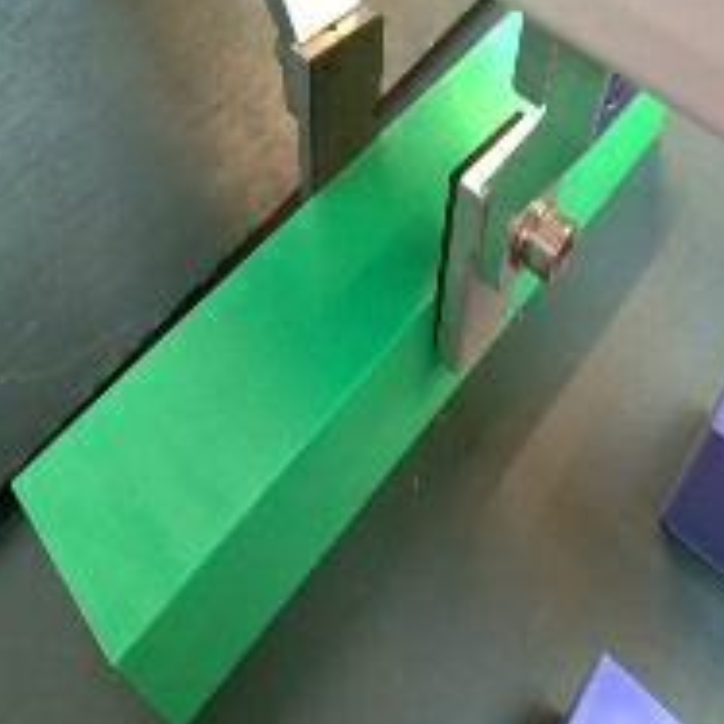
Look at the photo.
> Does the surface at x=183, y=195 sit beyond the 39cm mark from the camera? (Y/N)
N
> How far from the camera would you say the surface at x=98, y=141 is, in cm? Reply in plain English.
Looking through the camera, the surface at x=98, y=141 is about 16cm away.
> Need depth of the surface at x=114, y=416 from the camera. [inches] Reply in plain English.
Measured from the camera, the surface at x=114, y=416 is 4in away.
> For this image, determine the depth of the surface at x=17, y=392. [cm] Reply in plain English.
Measured from the camera, the surface at x=17, y=392 is 15cm away.
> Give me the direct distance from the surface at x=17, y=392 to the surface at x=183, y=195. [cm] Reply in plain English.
The segment joining the surface at x=17, y=392 and the surface at x=183, y=195 has a length of 6cm.
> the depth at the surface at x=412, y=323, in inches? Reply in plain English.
The surface at x=412, y=323 lies at roughly 5in from the camera.
